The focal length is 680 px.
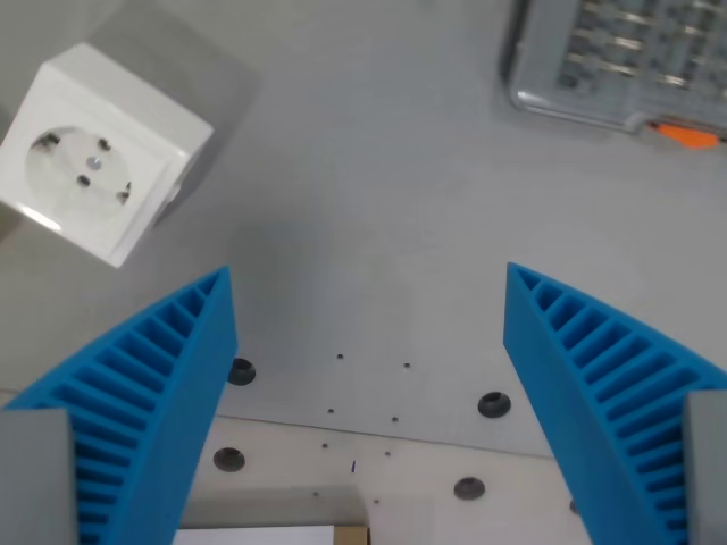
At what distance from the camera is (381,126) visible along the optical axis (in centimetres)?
30.7

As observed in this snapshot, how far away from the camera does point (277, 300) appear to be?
34.6cm

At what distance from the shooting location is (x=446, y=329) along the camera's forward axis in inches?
13.94

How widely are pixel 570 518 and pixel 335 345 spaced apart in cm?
18.4

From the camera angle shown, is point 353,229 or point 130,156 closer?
point 130,156

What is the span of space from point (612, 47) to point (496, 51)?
0.046m

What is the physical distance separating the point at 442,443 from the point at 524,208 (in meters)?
0.144

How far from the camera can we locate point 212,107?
0.991ft

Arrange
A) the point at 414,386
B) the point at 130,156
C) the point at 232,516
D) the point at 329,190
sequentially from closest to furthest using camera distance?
the point at 130,156
the point at 329,190
the point at 414,386
the point at 232,516

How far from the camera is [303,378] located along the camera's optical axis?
36.7 centimetres

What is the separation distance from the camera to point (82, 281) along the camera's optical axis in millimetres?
339

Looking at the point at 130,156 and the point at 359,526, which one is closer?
the point at 130,156

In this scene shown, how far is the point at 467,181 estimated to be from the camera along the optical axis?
1.045 ft

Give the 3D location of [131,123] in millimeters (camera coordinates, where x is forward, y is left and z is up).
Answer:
(258, 88, 59)

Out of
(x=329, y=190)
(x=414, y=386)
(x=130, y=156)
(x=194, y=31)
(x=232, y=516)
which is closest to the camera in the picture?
(x=130, y=156)

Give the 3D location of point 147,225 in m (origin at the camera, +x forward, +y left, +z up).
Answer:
(0.280, 0.089, 0.022)

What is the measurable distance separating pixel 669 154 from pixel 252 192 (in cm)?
19.1

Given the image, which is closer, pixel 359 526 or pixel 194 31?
pixel 194 31

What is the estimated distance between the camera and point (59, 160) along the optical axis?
27.7 cm

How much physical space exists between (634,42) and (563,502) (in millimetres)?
262

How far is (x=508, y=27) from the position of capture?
0.950ft

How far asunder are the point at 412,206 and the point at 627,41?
113 millimetres

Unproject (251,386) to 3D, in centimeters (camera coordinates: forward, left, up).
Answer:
(36.9, 6.2, -5.8)
